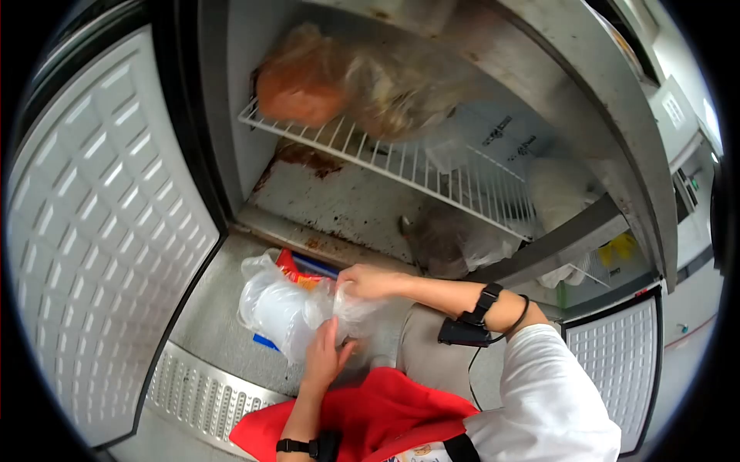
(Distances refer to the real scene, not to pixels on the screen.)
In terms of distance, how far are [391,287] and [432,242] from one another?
0.964 feet

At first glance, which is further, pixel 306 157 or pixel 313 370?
pixel 306 157

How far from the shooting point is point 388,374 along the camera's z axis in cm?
42.3

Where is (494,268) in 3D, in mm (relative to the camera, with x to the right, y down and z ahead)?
(319, 129, 532)

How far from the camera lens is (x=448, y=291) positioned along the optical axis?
324 mm

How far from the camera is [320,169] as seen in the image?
0.69 metres

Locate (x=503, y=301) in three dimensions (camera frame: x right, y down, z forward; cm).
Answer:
(18.8, 11.8, 27.8)

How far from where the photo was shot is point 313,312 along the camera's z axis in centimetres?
45.0

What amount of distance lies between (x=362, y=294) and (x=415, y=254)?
305 millimetres

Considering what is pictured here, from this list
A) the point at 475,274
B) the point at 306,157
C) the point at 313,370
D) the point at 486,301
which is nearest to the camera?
the point at 486,301

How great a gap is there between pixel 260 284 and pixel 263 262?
7.9cm

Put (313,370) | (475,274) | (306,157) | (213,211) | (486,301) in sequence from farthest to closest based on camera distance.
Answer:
1. (306,157)
2. (475,274)
3. (213,211)
4. (313,370)
5. (486,301)

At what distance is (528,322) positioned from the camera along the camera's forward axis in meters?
0.24

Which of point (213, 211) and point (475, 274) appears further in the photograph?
point (475, 274)

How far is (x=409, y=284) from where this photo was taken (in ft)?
1.14

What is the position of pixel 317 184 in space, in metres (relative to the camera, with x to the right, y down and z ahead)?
(-0.145, -0.094, 0.664)

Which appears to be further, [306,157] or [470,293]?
[306,157]

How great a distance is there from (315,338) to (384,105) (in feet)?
1.39

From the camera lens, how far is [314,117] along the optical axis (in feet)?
1.12

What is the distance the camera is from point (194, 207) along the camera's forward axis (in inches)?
13.24

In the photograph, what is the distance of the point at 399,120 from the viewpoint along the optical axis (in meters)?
0.36

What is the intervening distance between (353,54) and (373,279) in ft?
1.17

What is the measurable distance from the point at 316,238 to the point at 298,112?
329mm
